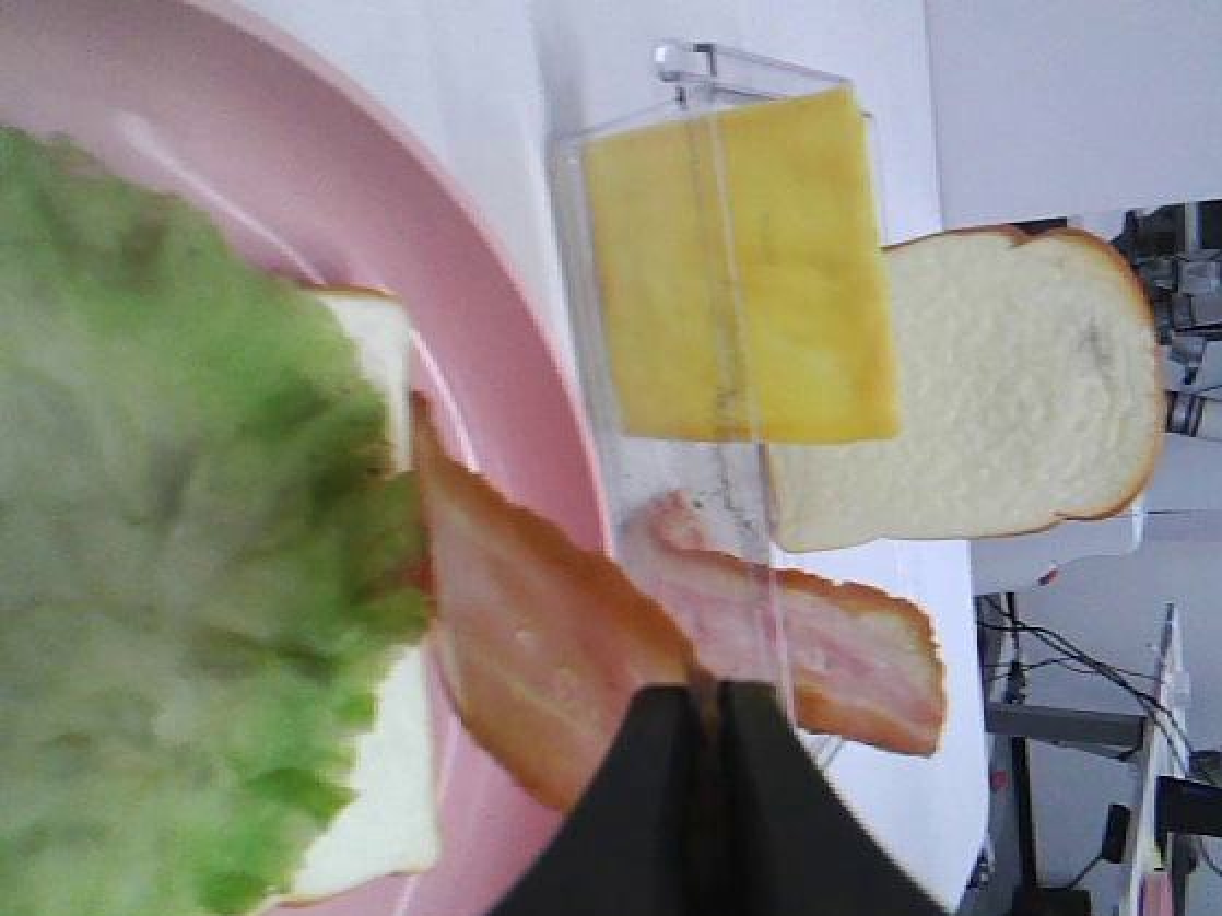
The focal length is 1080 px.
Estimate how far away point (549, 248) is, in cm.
28.5
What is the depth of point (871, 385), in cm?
25.6
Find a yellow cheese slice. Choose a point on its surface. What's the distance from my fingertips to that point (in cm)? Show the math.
Where the fingertips would meet: pixel (695, 760), depth ≈ 12.1 cm
Yellow cheese slice: pixel (735, 228), depth ≈ 26.1 cm
Forward = object depth - fingertip depth = 26.1 - 12.1 = 14.0 cm
Right of the fingertips ≈ 1.0 cm
Down from the fingertips ≈ -9.2 cm
Total distance = √(forward² + right² + down²) = √(14.0² + 1.0² + (-9.2)²) = 16.8 cm
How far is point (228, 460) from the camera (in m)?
0.159
